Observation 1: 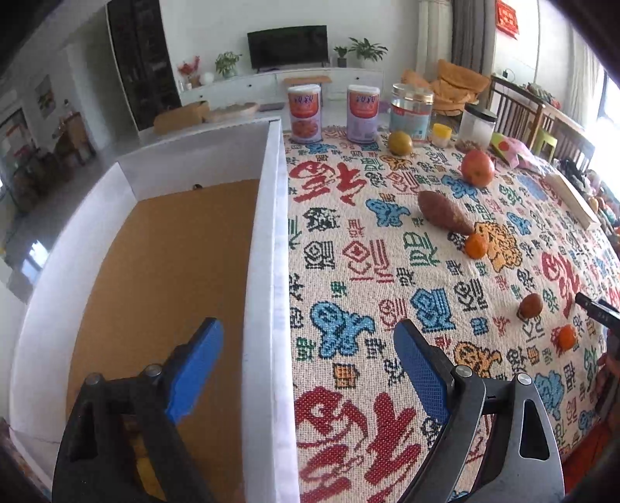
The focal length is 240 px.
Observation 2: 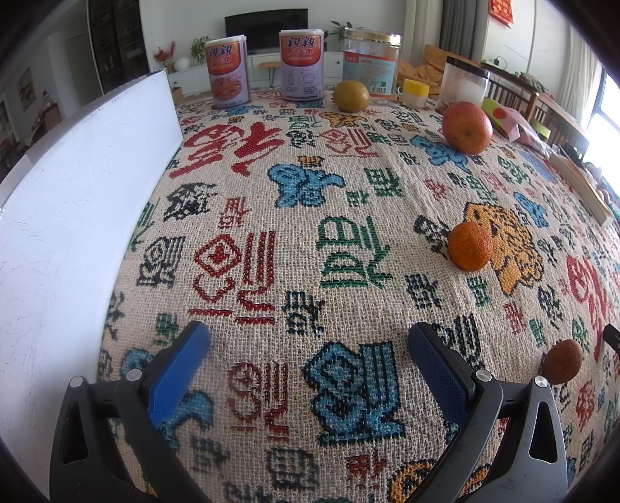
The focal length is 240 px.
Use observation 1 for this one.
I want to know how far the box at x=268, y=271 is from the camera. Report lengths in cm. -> 14.4
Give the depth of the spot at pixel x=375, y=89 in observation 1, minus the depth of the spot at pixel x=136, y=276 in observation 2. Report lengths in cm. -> 23.4
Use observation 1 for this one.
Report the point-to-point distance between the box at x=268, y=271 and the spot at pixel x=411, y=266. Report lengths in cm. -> 18.4
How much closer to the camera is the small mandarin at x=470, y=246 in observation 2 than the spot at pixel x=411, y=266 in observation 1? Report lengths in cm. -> 13.6
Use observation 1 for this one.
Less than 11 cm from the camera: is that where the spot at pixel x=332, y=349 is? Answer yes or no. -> no
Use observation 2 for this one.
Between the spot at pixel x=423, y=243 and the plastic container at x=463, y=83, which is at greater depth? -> plastic container at x=463, y=83
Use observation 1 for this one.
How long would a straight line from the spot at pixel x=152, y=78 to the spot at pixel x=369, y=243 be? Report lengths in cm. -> 335.0
